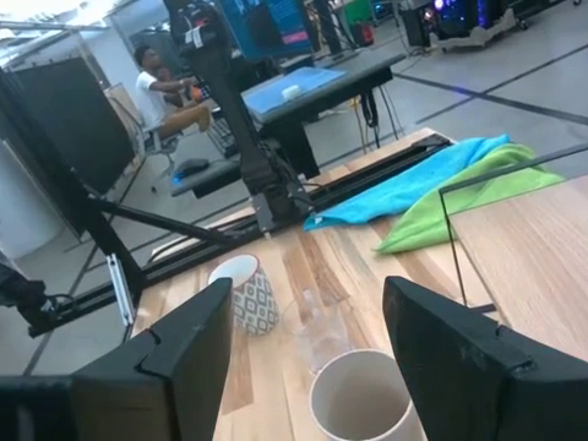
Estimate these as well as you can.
sensor-to-spot at pixel 433,50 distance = 16.9 feet
estimated depth of the spot at pixel 254,50 = 4.5 feet
the spot at pixel 115,21 depth value = 15.7 feet
